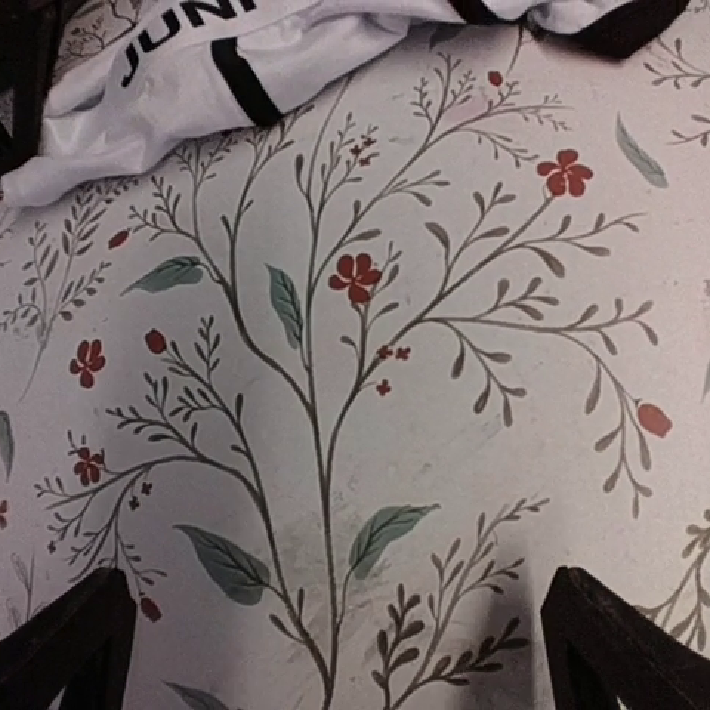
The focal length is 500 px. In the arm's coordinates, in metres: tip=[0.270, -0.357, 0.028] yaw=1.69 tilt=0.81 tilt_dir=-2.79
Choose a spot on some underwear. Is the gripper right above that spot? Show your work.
Underwear: at (238, 59)
Spot straight below the gripper: (362, 587)
Gap right in the image ≈ -0.036 m
Gap up in the image ≈ 0.165 m
Image right, in the arm's axes = (cos(yaw), sin(yaw)) = (cos(1.69), sin(1.69)) = (-0.119, 0.993)
Image up, in the arm's axes = (-sin(yaw), cos(yaw)) = (-0.993, -0.119)
Move = gap right × image right + gap up × image up = -0.036 × (-0.119, 0.993) + 0.165 × (-0.993, -0.119) = (-0.160, -0.055) m
New position = tip + move = (0.270, -0.357) + (-0.160, -0.055) = (0.110, -0.412) m
Distance to move = √((-0.160)² + (-0.055)²) = 0.169 m
Lined up (within 0.02 m)? 0.169 ≥ 0.02, so no
